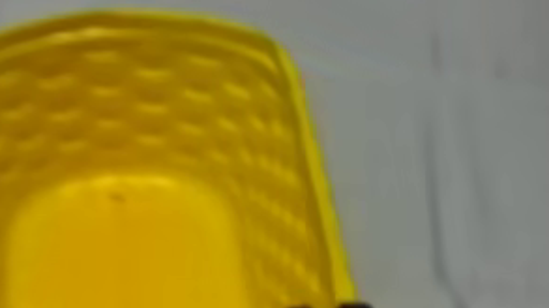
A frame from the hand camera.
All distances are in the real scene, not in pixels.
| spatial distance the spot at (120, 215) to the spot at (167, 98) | 7 cm |
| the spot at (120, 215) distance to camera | 39 cm |
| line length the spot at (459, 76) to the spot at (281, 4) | 14 cm |
